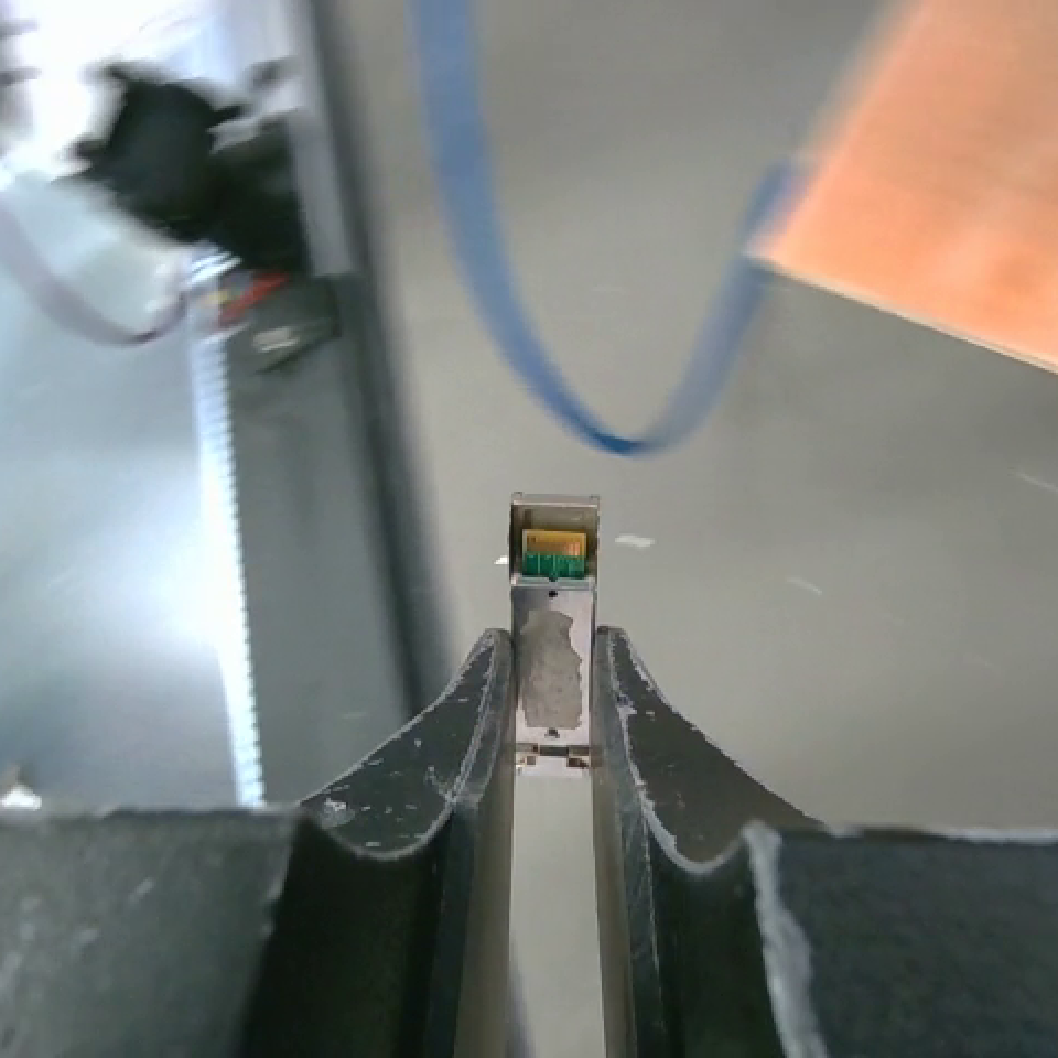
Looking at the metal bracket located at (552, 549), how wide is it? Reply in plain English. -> That'd be about 1.3 cm.
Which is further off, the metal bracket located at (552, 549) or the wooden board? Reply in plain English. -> That's the wooden board.
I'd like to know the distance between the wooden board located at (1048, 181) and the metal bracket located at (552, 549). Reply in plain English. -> Around 34.0 cm.
